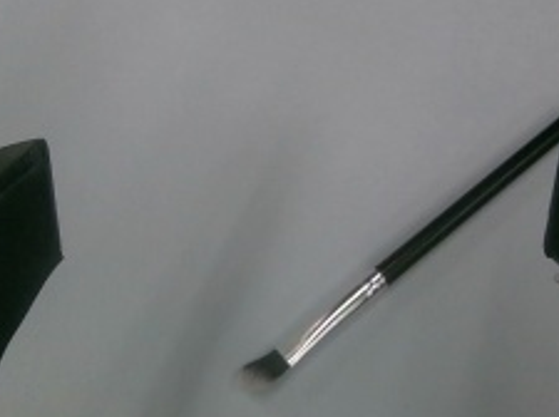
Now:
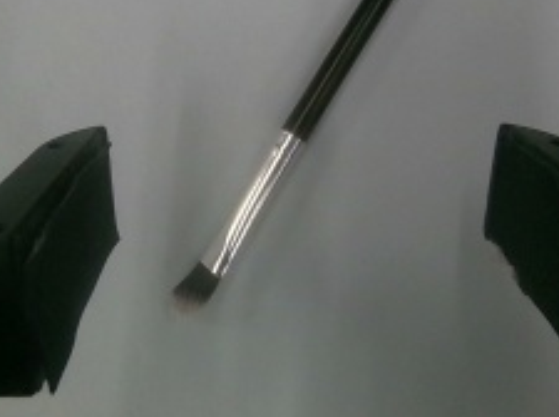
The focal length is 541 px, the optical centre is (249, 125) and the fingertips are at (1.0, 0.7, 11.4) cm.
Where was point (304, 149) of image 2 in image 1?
[387, 289]
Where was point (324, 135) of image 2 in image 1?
[410, 283]
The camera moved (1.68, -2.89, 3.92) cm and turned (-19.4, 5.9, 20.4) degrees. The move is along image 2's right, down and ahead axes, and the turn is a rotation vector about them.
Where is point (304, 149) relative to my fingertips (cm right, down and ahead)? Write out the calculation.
Match in image 1: (387, 289)
Lens distortion: small
Without the rotation = (387, 289) rotated by (19.4, -5.9, -20.4) degrees = (341, 58)
Disparity in y = 58 − 149 = -91 px
Pixels from centre = 58 − 125 = -67 px
Depth = (focal length × move down − pixels from centre × move ahead) / disparity = (541 × (-2.89) − (-67) × 3.92) / (-91) = (-1563.49 − (-262.64)) / (-91) = -1300.85 / (-91) = 14.3 cm
Right of the camera = (x − centre x) × depth / focal length = (304 − 249) × 14.3 / 541 = 1.5 cm
Down from the camera = (y − centre y) × depth / focal length = (149 − 125) × 14.3 / 541 = 0.6 cm
Offset = (right, down, depth) − fingertips = (1.5, 0.6, 14.3) − (1.0, 0.7, 11.4) = (0.5, -0.1, 2.9) cm
Between the fingers? no
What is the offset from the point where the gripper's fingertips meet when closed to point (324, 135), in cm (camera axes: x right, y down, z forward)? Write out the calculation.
Match in image 1: (410, 283)
Lens distortion: small
Without the rotation = (410, 283) rotated by (19.4, -5.9, -20.4) degrees = (359, 45)
Disparity in y = 45 − 135 = -90 px
Pixels from centre = 45 − 125 = -80 px
Depth = (focal length × move down − pixels from centre × move ahead) / disparity = (541 × (-2.89) − (-80) × 3.92) / (-90) = (-1563.49 − (-313.6)) / (-90) = -1249.89 / (-90) = 13.9 cm
Right of the camera = (x − centre x) × depth / focal length = (324 − 249) × 13.9 / 541 = 1.9 cm
Down from the camera = (y − centre y) × depth / focal length = (135 − 125) × 13.9 / 541 = 0.3 cm
Offset = (right, down, depth) − fingertips = (1.9, 0.3, 13.9) − (1.0, 0.7, 11.4) = (0.9, -0.4, 2.5) cm
Between the fingers? no
